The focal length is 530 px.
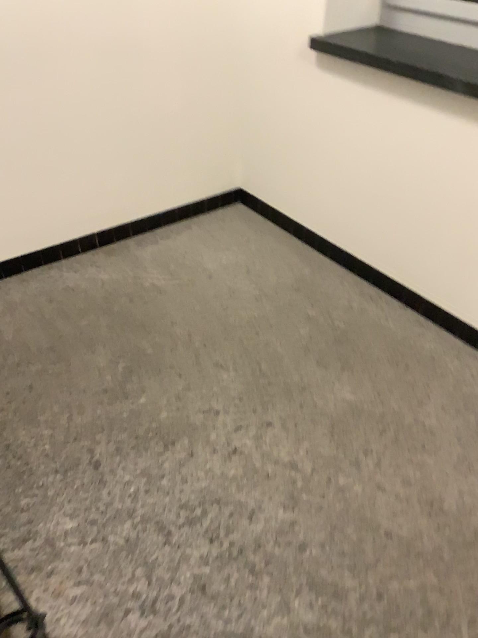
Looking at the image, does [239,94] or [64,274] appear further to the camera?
[239,94]

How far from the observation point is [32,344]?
2242 millimetres

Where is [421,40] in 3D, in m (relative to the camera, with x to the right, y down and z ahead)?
(0.78, -1.15, 2.25)

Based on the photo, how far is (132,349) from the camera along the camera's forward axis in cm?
222

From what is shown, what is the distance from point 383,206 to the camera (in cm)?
235

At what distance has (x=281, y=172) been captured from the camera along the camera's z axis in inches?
112

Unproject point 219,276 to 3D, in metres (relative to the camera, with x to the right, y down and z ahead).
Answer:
(-0.09, -0.18, 2.65)

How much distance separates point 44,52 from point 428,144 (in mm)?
1606

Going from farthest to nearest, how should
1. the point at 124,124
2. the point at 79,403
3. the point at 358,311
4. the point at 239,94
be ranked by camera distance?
the point at 239,94
the point at 124,124
the point at 358,311
the point at 79,403

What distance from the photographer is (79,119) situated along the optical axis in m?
2.44

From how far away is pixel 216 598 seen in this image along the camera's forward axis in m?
1.45

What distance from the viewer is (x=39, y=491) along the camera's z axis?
1.70 m

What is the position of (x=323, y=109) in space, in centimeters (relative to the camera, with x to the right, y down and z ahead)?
(39, -92, 243)

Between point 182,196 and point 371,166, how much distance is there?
3.79ft

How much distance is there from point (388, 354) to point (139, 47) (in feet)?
5.82

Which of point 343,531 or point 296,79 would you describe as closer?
point 343,531

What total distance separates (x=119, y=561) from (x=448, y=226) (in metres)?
1.67

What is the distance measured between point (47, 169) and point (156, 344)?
989mm

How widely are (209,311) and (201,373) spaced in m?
0.40

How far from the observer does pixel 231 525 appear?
1613 mm

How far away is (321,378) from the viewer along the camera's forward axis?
210 centimetres

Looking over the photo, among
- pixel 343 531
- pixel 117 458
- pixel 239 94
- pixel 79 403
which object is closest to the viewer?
pixel 343 531

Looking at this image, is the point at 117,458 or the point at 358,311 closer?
the point at 117,458
